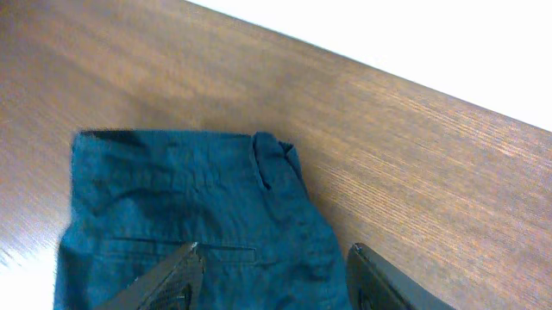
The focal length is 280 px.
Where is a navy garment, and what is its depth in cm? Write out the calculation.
Pixel: (175, 188)
Edges: (72, 220), (323, 220)
Size in pixels = 323 - 72 = 251 px
Real size ≈ 22.4 cm
Distance from the camera = focal length * real size / size in pixels = 280 * 22.4 / 251 = 25.0 cm
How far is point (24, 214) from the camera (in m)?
0.36
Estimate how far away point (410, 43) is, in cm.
24.2
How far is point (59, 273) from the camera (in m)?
0.24
